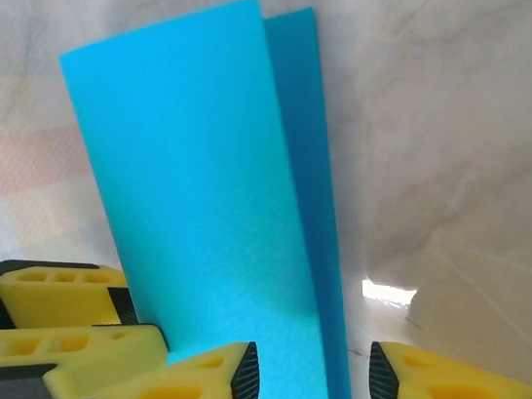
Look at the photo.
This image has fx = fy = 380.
| camera range to the blue paper at x=173, y=98 (millimetres) | 99 |
| side offset the blue paper at x=173, y=98 (millimetres; use signs: + is right) | -36 |
